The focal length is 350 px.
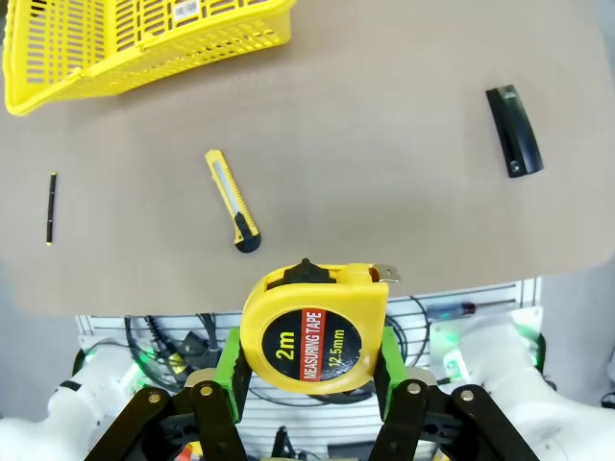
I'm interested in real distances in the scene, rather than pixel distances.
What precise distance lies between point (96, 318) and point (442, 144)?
0.795m

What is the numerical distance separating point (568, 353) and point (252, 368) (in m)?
1.818

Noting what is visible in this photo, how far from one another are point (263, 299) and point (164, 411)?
4.9 centimetres

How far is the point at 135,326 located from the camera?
2.270 ft

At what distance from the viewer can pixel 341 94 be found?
41.0 cm

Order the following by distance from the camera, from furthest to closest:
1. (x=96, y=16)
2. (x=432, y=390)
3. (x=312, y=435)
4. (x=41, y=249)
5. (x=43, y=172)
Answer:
(x=312, y=435) → (x=41, y=249) → (x=43, y=172) → (x=96, y=16) → (x=432, y=390)

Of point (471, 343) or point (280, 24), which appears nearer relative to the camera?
point (280, 24)

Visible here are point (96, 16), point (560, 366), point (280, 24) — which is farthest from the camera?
point (560, 366)

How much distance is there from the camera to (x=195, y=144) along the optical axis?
1.466 feet

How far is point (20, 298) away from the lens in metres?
0.567

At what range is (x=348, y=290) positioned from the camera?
11.3 cm

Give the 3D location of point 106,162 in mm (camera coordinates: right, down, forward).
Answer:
(-310, -118, 470)

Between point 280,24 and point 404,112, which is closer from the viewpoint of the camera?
point 280,24

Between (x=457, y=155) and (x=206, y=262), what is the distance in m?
0.372

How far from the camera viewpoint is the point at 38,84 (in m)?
0.304

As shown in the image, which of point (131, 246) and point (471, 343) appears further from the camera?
point (471, 343)

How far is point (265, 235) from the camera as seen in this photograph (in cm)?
46.5

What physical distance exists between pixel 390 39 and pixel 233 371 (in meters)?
0.424

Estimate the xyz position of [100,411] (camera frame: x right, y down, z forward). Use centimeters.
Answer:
(-41.9, 35.0, 56.0)

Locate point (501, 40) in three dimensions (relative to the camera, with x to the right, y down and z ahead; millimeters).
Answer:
(259, -265, 363)

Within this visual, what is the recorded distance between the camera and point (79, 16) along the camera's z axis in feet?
1.140

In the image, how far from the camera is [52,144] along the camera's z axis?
47.5cm

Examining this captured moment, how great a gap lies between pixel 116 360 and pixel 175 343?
0.158 metres
